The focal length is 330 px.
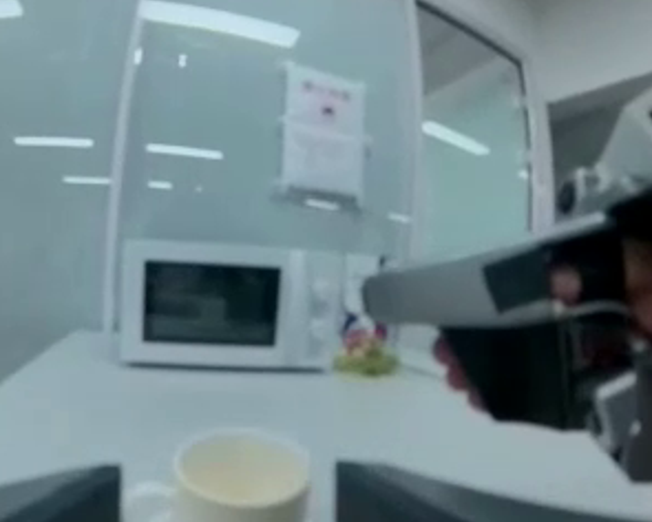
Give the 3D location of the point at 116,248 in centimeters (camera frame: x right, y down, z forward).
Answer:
(-58.9, -4.8, 82.4)

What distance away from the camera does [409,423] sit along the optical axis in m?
0.463

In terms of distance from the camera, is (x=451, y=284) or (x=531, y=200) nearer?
(x=451, y=284)

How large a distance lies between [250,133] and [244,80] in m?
0.190

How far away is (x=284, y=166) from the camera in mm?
1087

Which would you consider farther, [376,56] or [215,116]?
[376,56]

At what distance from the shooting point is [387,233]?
1301mm

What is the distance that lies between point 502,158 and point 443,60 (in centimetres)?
57.7

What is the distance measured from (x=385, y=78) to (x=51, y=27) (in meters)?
1.218

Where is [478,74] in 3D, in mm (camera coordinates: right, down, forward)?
(840, -985, 1708)

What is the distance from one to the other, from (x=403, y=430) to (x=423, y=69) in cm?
157.2

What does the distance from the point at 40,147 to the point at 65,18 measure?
18.29 inches

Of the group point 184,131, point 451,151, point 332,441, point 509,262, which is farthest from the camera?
point 451,151

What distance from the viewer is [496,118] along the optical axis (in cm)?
175.6

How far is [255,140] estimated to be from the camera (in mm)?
1049

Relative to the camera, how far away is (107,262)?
813 mm

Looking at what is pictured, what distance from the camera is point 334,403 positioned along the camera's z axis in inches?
19.97

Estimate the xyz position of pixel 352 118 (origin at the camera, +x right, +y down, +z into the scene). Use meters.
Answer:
(0.110, -0.519, 1.222)

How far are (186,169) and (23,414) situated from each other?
2.696 feet

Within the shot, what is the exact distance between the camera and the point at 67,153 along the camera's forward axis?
2.520ft

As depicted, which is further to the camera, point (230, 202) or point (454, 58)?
point (454, 58)

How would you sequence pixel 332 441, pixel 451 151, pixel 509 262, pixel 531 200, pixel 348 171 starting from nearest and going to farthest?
pixel 509 262
pixel 332 441
pixel 348 171
pixel 451 151
pixel 531 200

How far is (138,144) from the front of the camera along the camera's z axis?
34.25 inches
